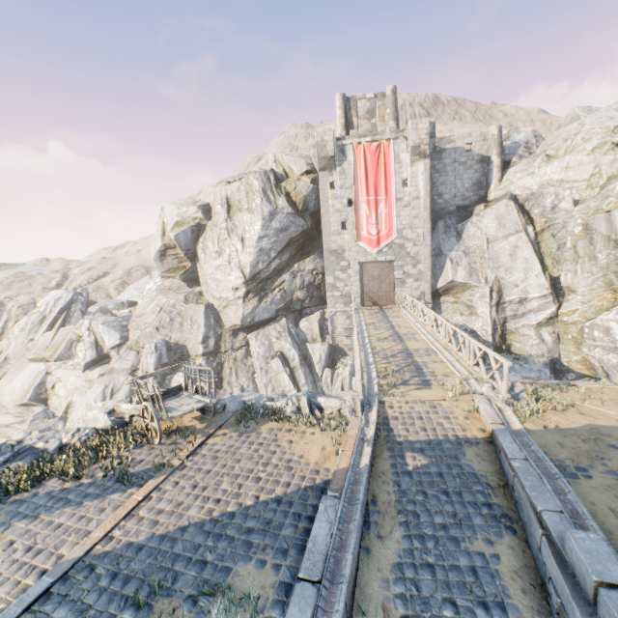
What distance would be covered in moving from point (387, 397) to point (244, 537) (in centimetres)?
603

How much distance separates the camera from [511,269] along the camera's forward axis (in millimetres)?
24141

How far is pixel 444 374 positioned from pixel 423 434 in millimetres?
3776

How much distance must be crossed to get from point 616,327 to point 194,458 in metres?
23.6

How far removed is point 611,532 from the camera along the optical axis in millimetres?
5027

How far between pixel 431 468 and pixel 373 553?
2.49 m

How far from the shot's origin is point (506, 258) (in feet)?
80.3

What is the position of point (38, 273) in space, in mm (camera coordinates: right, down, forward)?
(-46896, -6102, 53500)

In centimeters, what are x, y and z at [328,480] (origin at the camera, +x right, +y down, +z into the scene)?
(43, 370, 667)

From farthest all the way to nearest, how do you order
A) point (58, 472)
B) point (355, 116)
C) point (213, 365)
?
point (355, 116) → point (213, 365) → point (58, 472)

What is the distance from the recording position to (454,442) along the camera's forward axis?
26.5 feet

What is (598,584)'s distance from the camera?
3857mm

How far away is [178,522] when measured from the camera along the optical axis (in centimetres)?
586

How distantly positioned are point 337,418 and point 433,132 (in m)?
24.9

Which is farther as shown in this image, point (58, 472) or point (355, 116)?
point (355, 116)

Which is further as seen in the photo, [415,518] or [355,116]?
[355,116]

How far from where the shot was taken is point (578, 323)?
20.8 meters

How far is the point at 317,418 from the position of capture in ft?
30.4

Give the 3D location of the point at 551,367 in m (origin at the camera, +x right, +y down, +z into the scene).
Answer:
(16.48, 3.96, 20.97)

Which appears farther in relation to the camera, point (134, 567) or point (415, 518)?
point (415, 518)

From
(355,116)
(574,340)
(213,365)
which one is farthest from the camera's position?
(355,116)

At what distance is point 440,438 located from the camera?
826 cm

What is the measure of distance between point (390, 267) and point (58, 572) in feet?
85.0
